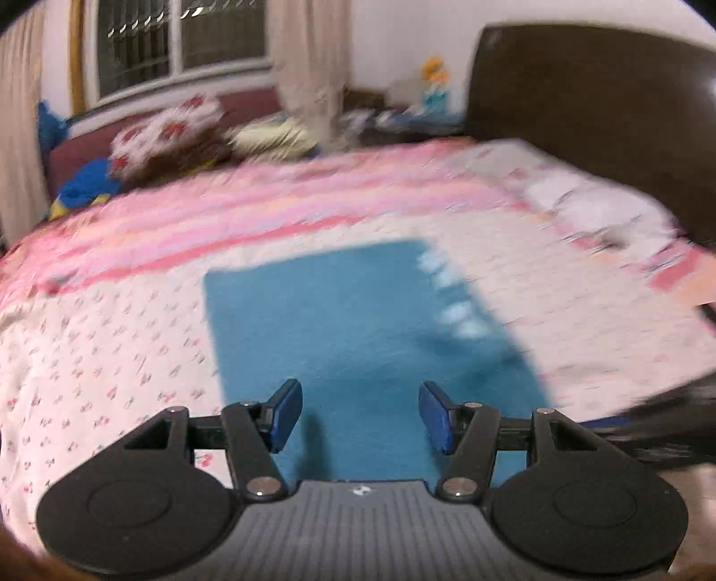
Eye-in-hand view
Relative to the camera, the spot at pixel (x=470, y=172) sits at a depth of 0.83m.
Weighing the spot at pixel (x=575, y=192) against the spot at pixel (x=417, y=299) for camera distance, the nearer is the spot at pixel (x=417, y=299).
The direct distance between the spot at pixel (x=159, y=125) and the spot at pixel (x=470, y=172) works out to 1.34m.
